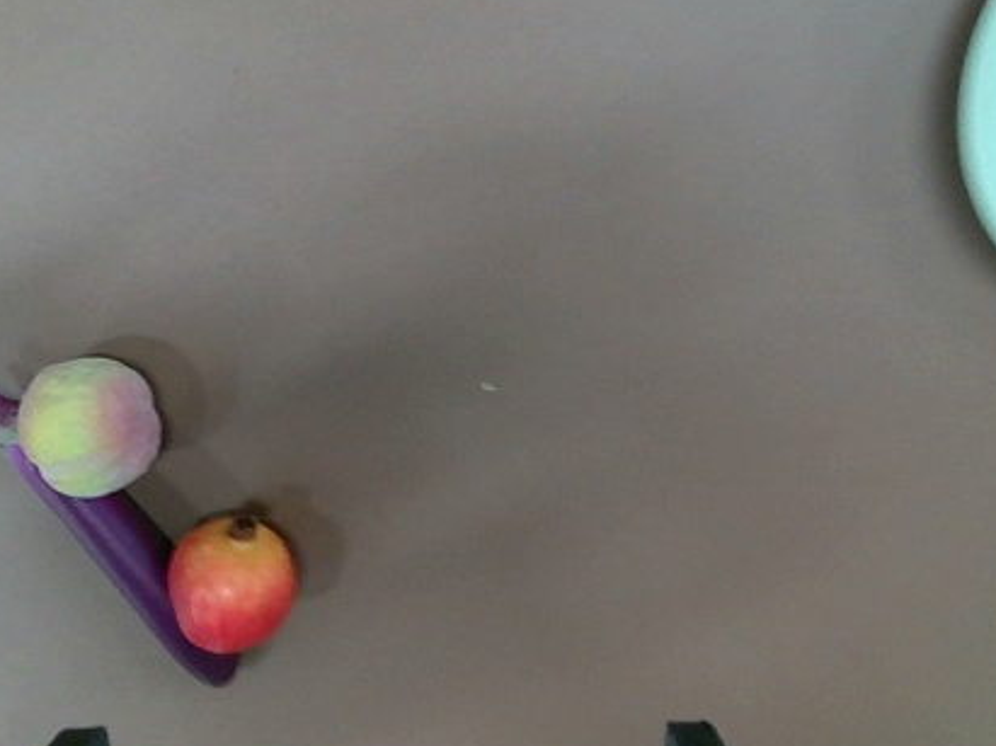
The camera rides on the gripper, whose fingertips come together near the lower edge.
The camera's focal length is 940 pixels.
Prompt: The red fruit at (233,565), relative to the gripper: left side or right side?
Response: left

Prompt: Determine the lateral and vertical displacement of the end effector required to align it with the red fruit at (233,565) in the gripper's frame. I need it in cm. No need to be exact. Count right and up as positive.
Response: -11, -8

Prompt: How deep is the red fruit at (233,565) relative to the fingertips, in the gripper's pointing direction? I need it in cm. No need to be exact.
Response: 38

